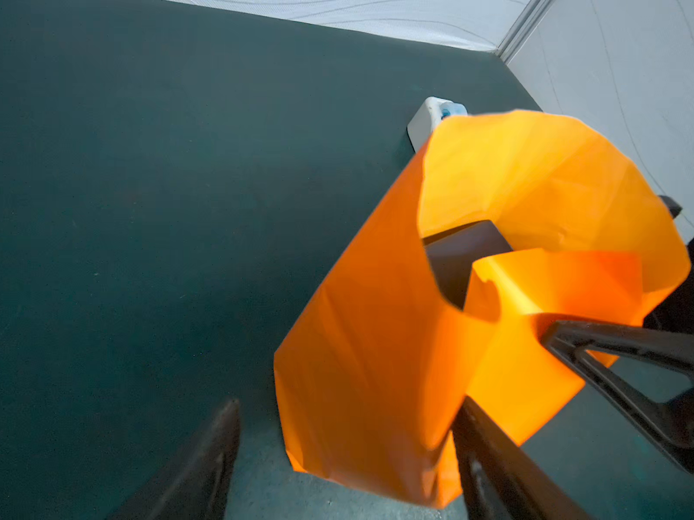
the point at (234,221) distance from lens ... 10.5 inches.
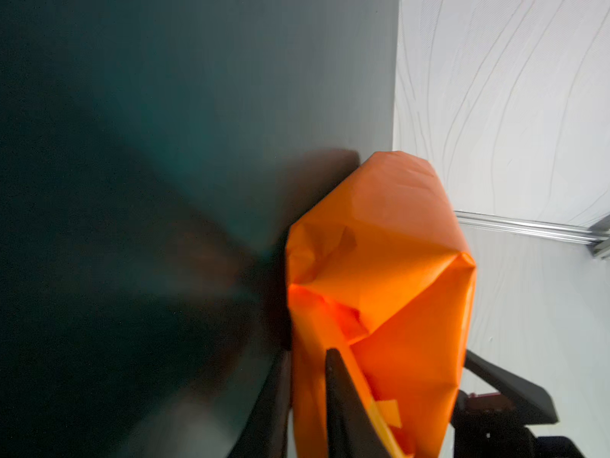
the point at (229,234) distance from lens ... 3.2 inches.
